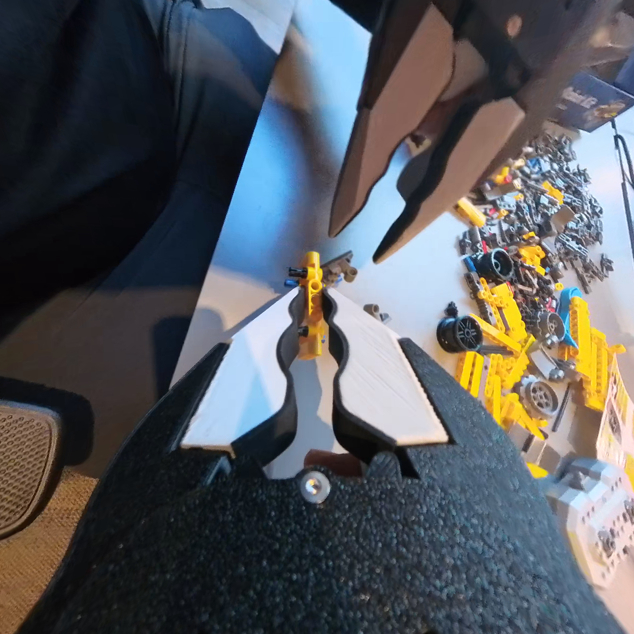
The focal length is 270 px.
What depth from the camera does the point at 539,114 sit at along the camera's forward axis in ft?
0.441

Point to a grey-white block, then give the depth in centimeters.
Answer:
(600, 508), 21.3 centimeters

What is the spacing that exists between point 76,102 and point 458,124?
0.205m

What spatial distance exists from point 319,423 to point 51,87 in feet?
0.761

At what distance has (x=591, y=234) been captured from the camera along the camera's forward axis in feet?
1.186

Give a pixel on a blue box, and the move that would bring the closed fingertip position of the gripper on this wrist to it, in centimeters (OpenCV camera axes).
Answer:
(583,99), offset (36.7, -28.5, 21.3)

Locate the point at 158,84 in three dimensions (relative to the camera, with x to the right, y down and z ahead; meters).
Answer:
(-0.129, -0.189, 0.217)

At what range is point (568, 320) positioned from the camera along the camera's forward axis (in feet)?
0.968

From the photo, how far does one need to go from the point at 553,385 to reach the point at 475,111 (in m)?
0.282

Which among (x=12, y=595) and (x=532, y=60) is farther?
(x=12, y=595)

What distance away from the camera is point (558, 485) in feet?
0.763

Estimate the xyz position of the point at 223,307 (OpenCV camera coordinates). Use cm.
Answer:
(-5.8, -0.6, 16.5)

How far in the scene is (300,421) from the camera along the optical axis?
170 mm

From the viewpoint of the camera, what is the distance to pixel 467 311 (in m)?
0.250

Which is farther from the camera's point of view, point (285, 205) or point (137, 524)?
point (285, 205)

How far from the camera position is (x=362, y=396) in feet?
0.247

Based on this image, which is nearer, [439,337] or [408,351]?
[408,351]

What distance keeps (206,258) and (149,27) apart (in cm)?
20.4

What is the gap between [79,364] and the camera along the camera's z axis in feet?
0.671
